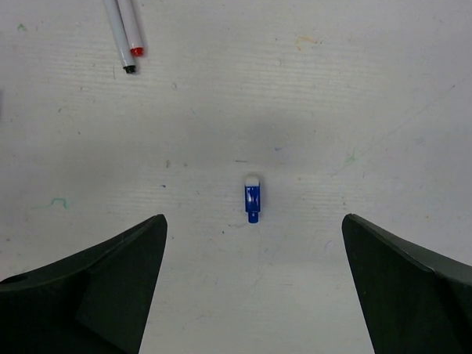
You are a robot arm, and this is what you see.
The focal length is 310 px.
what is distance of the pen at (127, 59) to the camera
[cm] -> Roughly 24.2 centimetres
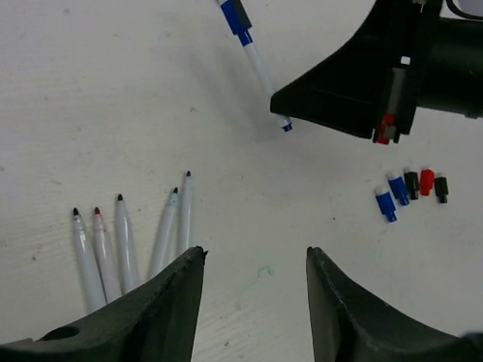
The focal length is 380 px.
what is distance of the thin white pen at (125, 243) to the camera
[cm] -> Roughly 25.7 centimetres
